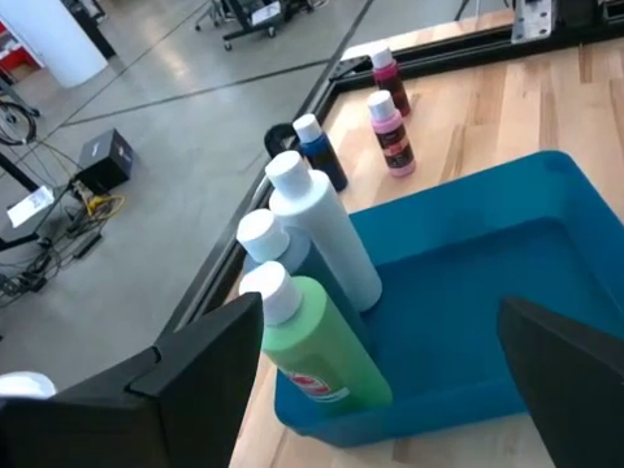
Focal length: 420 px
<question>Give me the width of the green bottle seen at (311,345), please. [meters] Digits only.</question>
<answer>0.045</answer>
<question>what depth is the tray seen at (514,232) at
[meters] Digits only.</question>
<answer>0.387</answer>
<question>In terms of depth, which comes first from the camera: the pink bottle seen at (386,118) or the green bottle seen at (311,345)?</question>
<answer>green bottle</answer>
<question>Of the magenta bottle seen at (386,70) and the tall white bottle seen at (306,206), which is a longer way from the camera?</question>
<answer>magenta bottle</answer>
